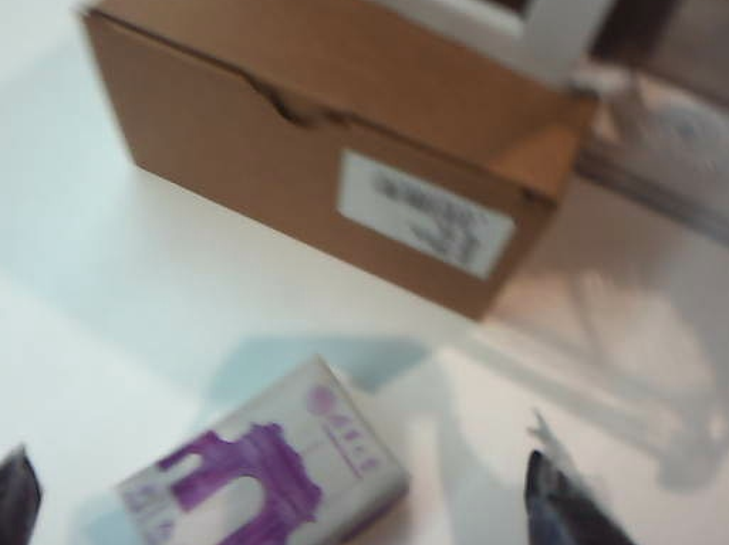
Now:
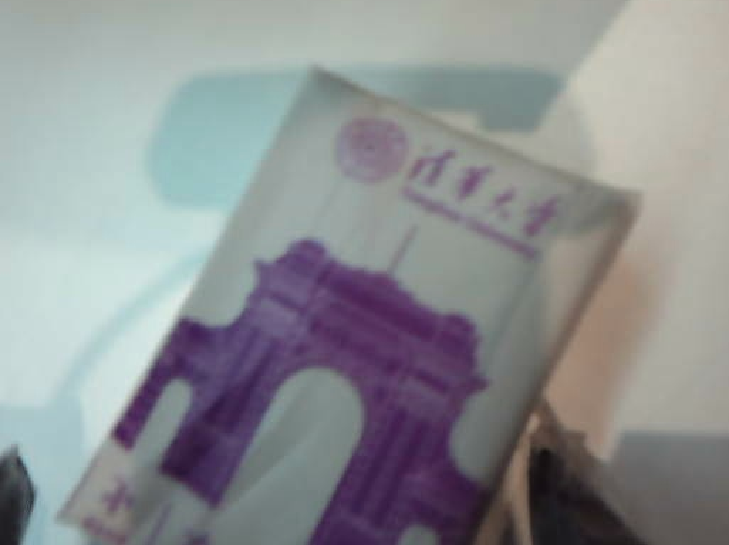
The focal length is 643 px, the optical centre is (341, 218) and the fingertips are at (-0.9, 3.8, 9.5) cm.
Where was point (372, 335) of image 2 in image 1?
[281, 476]
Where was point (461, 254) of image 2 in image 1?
[332, 462]
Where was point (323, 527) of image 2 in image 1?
out of view
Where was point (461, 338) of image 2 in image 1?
[314, 496]
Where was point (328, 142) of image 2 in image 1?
[304, 388]
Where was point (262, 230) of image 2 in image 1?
[261, 411]
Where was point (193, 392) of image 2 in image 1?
[201, 462]
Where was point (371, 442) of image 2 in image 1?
[259, 520]
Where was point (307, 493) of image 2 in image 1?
[223, 527]
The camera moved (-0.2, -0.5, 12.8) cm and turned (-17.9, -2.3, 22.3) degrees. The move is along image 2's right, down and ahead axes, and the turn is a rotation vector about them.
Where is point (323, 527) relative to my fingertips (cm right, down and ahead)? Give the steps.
In image 1: out of view, so can't triangulate
Estimated depth ~ 8.2 cm
Right of the camera = (x - centre x) * depth / focal length = (323 - 341) * 8.2 / 643 = -0.2 cm
Down from the camera = (y - centre y) * depth / focal length = (527 - 218) * 8.2 / 643 = 3.9 cm
From the fingertips = (right, down, depth) - fingertips = (-0.2, 3.9, 8.2) - (-0.9, 3.8, 9.5) = (0.7, 0.1, -1.3) cm
Between the fingers? yes
